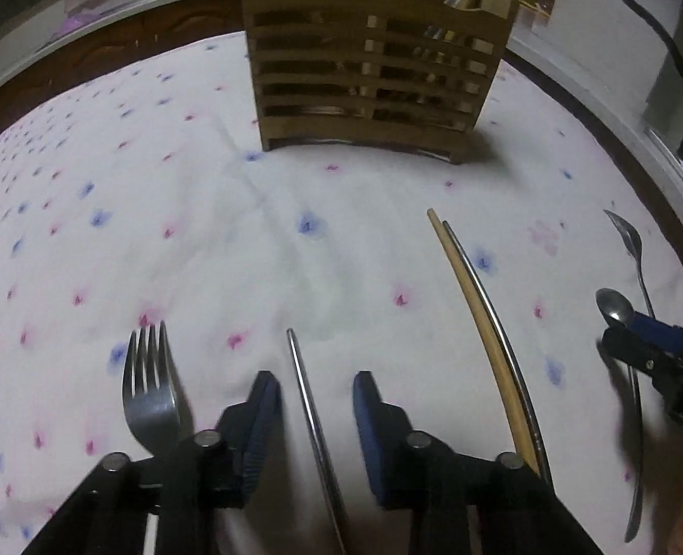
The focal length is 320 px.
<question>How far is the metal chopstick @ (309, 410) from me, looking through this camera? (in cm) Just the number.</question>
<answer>11.6</answer>
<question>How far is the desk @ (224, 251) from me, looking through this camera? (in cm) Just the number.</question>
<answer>15.0</answer>
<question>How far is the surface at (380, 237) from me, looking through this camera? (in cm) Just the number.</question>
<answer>16.3</answer>
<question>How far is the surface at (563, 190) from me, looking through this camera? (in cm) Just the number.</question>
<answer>21.7</answer>
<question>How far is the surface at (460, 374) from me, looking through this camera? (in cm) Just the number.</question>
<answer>13.0</answer>
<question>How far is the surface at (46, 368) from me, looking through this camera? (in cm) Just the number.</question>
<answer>10.4</answer>
